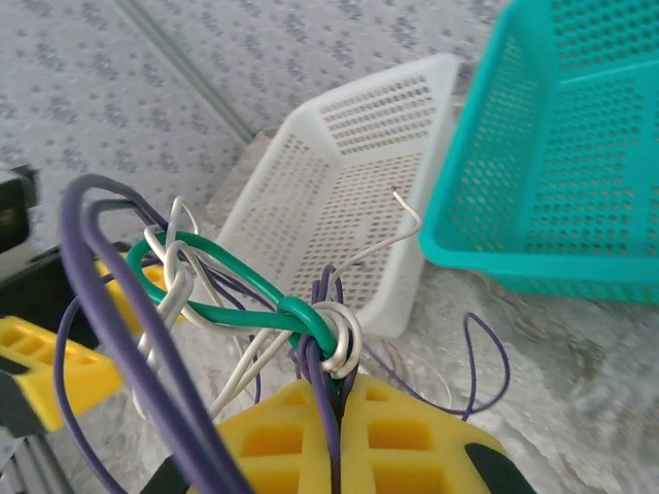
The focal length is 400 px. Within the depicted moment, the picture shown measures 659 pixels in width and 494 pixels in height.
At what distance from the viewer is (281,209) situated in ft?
1.80

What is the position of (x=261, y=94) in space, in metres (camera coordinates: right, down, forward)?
(-0.144, -0.315, 0.824)

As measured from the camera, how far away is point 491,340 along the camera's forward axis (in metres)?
0.34

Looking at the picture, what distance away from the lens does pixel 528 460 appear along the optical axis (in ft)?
0.92

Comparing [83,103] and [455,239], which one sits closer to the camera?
[455,239]

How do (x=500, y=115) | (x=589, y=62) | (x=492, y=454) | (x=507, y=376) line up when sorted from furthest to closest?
(x=589, y=62), (x=500, y=115), (x=507, y=376), (x=492, y=454)

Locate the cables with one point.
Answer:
(327,334)

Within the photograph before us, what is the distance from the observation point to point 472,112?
36.4cm

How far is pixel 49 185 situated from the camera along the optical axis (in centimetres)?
69.2

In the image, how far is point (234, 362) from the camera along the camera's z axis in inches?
20.04

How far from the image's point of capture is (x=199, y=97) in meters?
0.88

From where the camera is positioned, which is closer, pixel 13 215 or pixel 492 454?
pixel 492 454

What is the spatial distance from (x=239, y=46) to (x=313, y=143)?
292mm

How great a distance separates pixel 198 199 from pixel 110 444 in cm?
51.2

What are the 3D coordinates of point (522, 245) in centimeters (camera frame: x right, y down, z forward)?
(17.9, -0.2, 37.3)

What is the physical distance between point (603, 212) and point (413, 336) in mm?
201

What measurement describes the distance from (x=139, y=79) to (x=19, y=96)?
206 mm

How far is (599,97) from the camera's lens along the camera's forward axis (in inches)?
16.69
